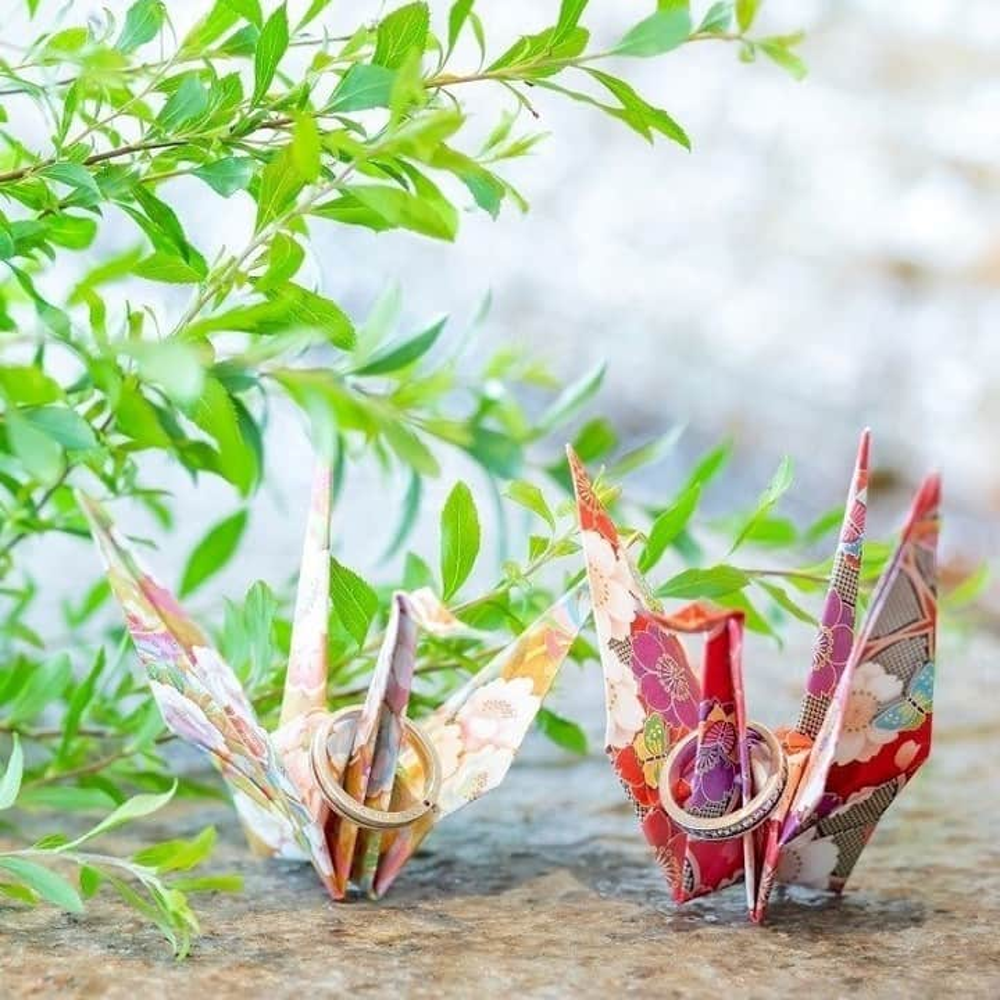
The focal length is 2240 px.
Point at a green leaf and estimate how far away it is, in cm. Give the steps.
Location: (393, 210)
Opposite edges: (315, 209), (457, 218)
Apparent size = sqrt((457 - 315)**2 + (218 - 209)**2) = 142 px
Actual size ~ 2.2 cm
Depth = focal length * actual size / apparent size = 2240 * 2.2 / 142 = 34.7 cm
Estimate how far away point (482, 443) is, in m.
0.469
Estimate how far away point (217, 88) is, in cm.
37.6
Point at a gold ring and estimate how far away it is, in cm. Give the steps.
Location: (353, 803)
Opposite edges: (310, 753), (436, 799)
Apparent size = sqrt((436 - 310)**2 + (799 - 753)**2) = 134 px
Actual size ~ 2.3 cm
Depth = focal length * actual size / apparent size = 2240 * 2.3 / 134 = 38.4 cm
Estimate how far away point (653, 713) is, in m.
0.391
